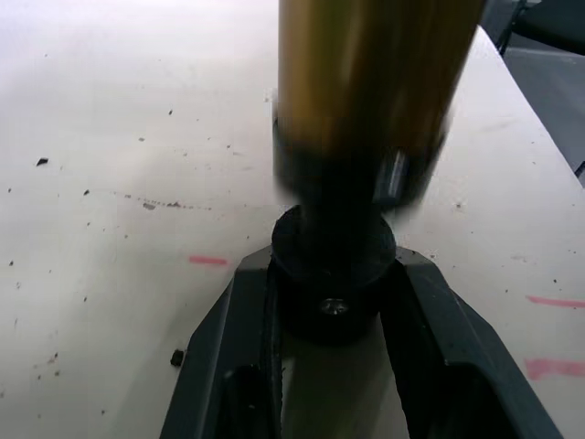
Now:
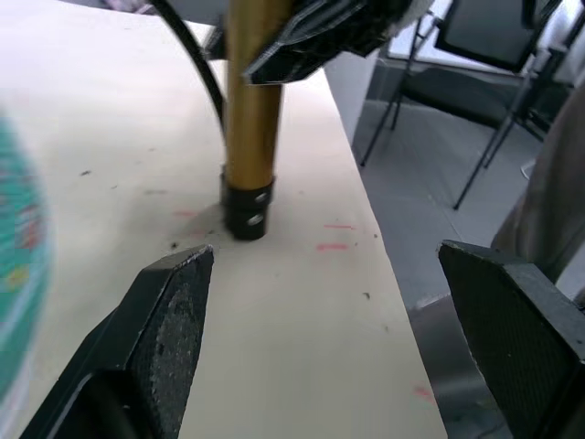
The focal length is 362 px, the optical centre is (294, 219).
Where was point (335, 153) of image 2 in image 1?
[504, 117]
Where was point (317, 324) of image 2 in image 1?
out of view
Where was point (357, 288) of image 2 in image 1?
out of view
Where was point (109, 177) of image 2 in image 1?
[84, 172]
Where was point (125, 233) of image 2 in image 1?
[78, 315]
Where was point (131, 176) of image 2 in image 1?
[124, 168]
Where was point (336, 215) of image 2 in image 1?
[551, 268]
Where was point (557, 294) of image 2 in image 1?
on the gripper
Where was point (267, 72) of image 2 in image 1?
moved
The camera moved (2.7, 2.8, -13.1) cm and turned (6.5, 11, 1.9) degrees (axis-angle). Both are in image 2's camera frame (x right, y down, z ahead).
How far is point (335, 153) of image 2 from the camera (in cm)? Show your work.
Match in image 1: (504, 117)
Lens distortion: small
Without the rotation = (504, 117) rotated by (-6.5, -11, -1.9) degrees = (413, 162)
Disparity in x = 413 - 335 = 78 px
Pixels from centre = 413 - 294 = 119 px
Depth = (focal length * move right - pixels from centre * move ahead) / disparity = (362 * 2.7 - 119 * (-13.1)) / 78 = (977.4 - (-1558.9)) / 78 = 2536.3 / 78 = 32.5 cm
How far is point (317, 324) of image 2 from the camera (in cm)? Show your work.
Match in image 1: out of view, so can't triangulate
Depth: about 17.7 cm
